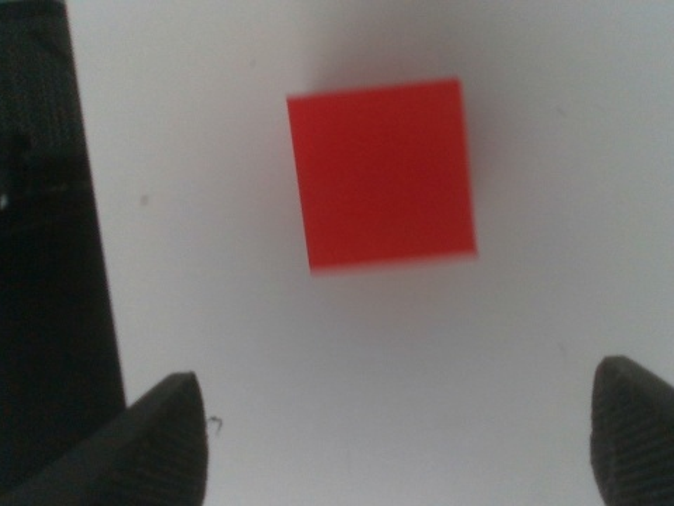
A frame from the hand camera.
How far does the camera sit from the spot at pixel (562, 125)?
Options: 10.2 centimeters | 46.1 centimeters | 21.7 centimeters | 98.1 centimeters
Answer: 21.7 centimeters
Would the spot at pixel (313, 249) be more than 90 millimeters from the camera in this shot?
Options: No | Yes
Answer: Yes
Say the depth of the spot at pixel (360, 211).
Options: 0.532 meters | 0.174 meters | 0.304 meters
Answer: 0.174 meters
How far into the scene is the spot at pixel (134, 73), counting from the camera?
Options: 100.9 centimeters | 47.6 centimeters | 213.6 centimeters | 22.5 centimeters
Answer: 22.5 centimeters
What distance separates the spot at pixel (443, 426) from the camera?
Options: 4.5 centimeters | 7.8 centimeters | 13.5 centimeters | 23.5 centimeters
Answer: 23.5 centimeters
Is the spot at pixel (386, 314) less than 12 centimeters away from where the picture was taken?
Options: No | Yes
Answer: No
